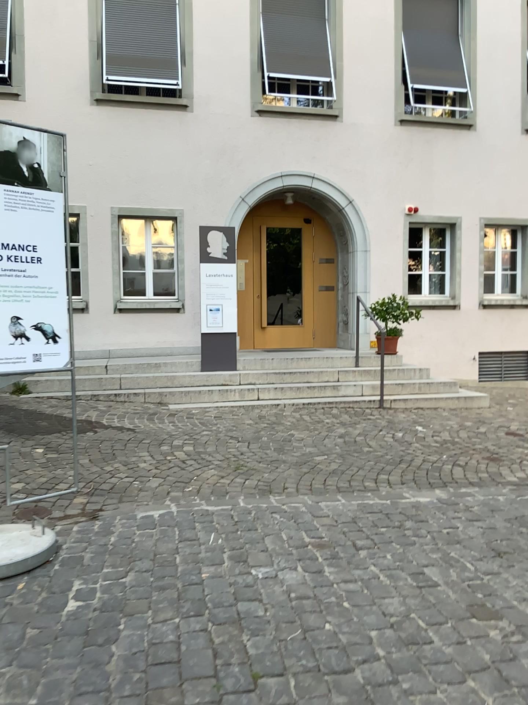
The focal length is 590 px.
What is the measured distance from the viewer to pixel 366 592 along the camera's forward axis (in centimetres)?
270

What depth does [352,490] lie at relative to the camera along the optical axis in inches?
175

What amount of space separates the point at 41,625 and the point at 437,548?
2.09 meters

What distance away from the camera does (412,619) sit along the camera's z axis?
8.07ft

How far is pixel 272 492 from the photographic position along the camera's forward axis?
4.29 m

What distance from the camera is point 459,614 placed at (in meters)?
2.52

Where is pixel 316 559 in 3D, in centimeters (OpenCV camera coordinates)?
(28, 113, 309)

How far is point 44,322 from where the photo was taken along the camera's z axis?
319 centimetres

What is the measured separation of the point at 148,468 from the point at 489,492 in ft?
8.71

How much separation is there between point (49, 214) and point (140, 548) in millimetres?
1874

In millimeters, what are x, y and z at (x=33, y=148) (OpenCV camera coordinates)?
(-1225, -1044, 3121)

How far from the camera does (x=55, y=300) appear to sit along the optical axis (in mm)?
3203

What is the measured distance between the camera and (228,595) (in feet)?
8.66

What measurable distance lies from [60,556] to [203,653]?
1212mm

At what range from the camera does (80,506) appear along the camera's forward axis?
382 centimetres

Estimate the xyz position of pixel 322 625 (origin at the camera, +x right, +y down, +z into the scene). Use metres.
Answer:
(0.24, 1.14, 2.38)
